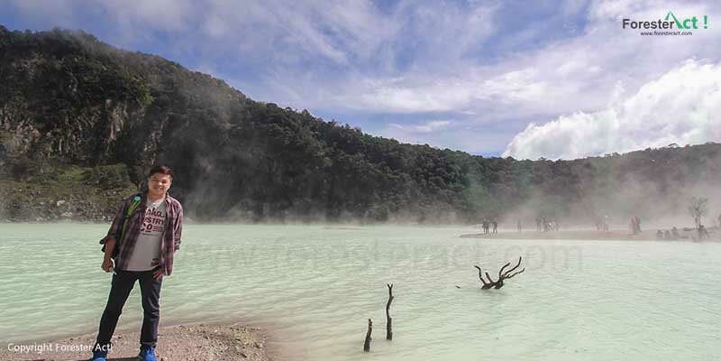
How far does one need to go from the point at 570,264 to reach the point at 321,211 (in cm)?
6087

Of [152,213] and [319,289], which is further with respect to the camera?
[319,289]

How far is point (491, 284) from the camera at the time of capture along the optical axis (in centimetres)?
952

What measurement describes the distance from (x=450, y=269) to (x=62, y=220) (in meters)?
58.0

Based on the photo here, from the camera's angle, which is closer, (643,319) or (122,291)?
(122,291)

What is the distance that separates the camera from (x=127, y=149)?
228ft

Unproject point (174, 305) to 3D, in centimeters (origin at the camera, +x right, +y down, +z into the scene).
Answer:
(-372, 250, 788)

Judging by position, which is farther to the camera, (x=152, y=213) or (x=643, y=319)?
(x=643, y=319)

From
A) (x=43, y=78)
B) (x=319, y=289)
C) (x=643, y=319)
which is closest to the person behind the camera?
(x=643, y=319)

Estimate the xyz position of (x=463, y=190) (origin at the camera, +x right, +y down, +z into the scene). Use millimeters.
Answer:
(19536, 1962, 74625)

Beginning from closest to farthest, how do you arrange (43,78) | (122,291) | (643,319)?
(122,291), (643,319), (43,78)

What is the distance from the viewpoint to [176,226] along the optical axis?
4164 mm

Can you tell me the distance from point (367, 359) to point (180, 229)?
277 cm

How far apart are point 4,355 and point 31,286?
5667 mm

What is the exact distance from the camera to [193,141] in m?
75.2

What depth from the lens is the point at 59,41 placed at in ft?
240

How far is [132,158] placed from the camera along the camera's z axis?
226 ft

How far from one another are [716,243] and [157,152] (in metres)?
77.2

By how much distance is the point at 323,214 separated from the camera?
7281 cm

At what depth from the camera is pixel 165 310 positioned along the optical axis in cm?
752

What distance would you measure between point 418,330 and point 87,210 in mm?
61866

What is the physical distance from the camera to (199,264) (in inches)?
532

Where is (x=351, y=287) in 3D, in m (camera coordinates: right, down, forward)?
(-0.24, 2.70, 9.96)
